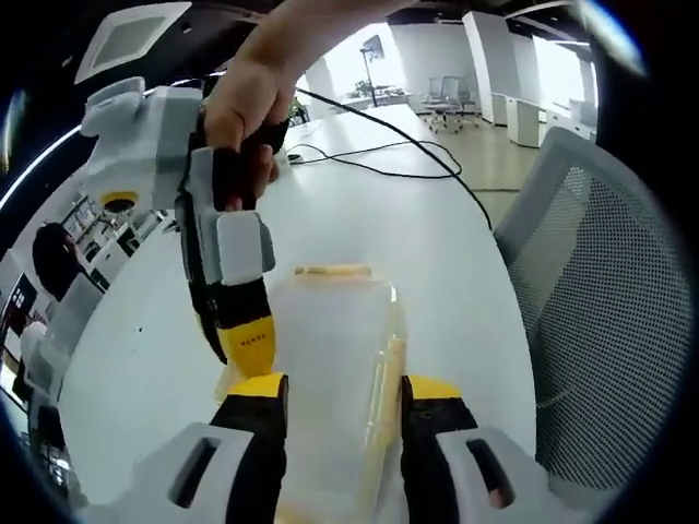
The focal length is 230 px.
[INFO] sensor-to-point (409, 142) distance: 58.5 cm.
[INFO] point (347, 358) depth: 20.0 cm.
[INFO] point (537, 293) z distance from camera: 19.7 cm.
